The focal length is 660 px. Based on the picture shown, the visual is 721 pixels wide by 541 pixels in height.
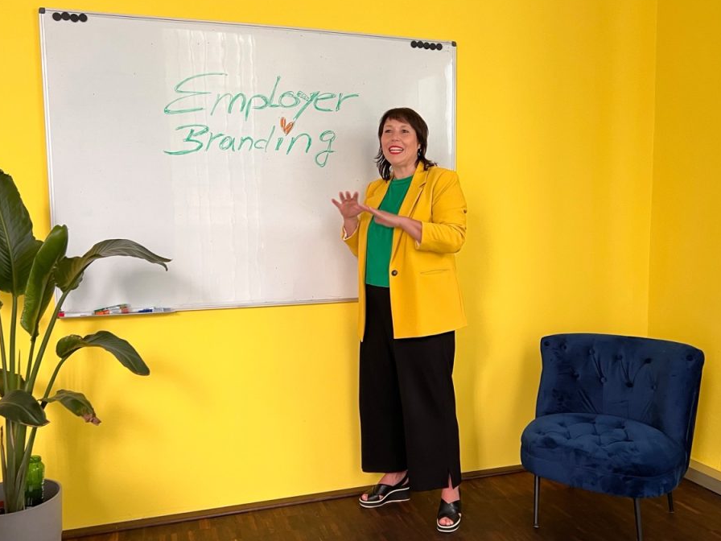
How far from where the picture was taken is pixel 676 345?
2502 millimetres

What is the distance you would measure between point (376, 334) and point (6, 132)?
150 centimetres

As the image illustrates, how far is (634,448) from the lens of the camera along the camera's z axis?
2.23 m

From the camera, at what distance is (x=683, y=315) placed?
116 inches

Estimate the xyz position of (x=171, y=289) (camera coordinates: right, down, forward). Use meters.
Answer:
(-0.71, 0.07, 2.49)

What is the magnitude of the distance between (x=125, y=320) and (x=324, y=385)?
82cm

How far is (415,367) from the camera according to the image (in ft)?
7.93

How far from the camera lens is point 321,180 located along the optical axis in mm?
2635

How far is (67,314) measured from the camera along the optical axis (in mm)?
2366

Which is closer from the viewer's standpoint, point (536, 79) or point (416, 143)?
point (416, 143)

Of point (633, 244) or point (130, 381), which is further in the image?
point (633, 244)

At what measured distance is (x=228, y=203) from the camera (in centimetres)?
253

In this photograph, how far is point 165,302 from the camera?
8.15 ft

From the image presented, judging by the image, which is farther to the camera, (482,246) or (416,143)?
(482,246)

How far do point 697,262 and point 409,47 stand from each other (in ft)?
5.08

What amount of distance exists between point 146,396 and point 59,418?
30 centimetres

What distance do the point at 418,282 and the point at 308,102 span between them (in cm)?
85

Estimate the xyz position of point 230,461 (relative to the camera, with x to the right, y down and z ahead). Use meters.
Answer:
(-0.51, 0.75, 2.61)

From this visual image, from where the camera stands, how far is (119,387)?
8.09 feet

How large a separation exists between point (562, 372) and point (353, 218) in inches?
41.3

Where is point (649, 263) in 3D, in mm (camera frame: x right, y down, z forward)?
(1378, -33, 3130)
